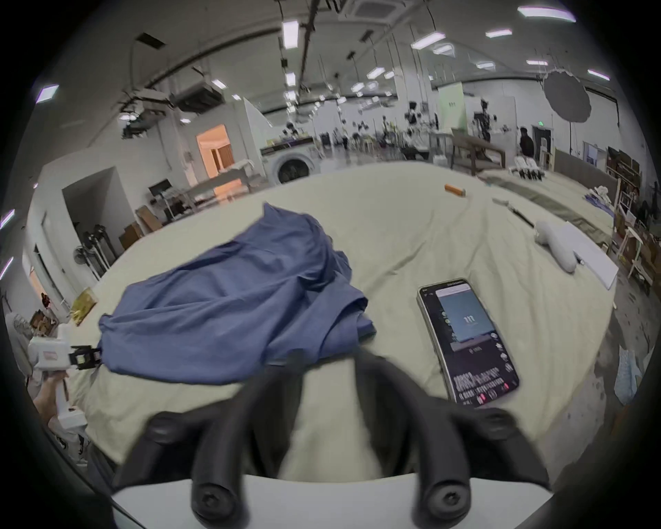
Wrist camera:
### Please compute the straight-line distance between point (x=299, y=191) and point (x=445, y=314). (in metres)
0.715 metres

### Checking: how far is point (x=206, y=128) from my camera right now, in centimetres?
463.3 centimetres

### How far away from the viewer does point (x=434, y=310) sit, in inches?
7.6 inches

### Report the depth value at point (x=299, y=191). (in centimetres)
75.3 centimetres

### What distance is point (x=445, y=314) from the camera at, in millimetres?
185 millimetres

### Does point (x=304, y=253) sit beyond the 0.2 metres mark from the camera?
Yes

